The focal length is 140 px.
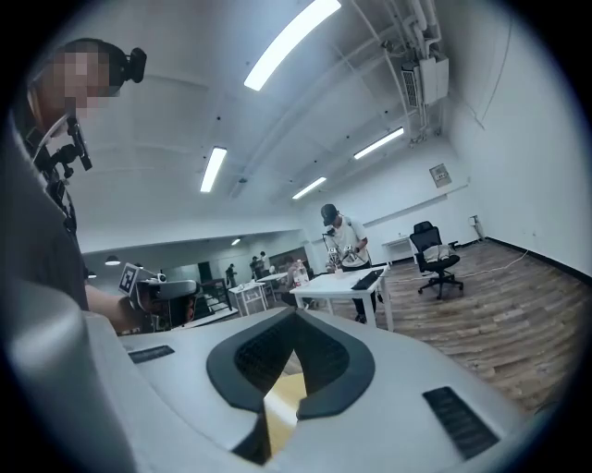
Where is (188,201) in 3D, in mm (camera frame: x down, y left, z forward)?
(-958, 3112, 3454)

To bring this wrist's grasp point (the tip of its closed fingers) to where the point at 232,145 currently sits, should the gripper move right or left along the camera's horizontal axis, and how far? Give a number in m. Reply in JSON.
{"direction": "left", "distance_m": 1.411}

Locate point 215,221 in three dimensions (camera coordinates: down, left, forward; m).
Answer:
(-0.408, 2.434, 3.923)

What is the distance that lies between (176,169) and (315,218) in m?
5.142

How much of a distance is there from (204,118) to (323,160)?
3.114 meters

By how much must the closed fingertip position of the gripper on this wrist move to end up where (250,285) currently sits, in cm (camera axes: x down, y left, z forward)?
(104.7, 95.1, 271.7)

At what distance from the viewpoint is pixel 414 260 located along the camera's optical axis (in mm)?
3182

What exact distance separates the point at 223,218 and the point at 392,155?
5.741 m

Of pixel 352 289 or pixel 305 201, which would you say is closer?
pixel 352 289

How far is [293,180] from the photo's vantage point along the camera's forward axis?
4614mm

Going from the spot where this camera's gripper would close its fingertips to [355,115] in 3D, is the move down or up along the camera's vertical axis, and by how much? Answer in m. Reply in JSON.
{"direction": "up", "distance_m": 2.719}

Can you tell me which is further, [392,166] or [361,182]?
[361,182]

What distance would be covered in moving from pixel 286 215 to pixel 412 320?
5256 millimetres

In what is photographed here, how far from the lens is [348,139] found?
3134mm

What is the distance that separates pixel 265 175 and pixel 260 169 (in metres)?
0.348

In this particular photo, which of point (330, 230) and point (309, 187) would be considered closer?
point (330, 230)

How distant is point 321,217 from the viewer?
5746mm

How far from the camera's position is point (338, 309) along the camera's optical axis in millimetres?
2360

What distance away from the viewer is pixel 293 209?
242.85 inches

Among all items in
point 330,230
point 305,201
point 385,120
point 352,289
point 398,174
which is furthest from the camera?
point 305,201

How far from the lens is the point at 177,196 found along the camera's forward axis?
324.4cm

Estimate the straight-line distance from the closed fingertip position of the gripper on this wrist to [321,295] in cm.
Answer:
127.1

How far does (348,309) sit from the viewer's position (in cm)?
222.1

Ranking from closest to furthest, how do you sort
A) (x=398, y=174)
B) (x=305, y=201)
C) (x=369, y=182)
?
(x=398, y=174) < (x=369, y=182) < (x=305, y=201)

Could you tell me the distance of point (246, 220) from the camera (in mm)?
4626

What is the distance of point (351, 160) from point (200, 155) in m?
4.219

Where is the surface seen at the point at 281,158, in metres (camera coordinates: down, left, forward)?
(-2.036, 0.356, 3.458)
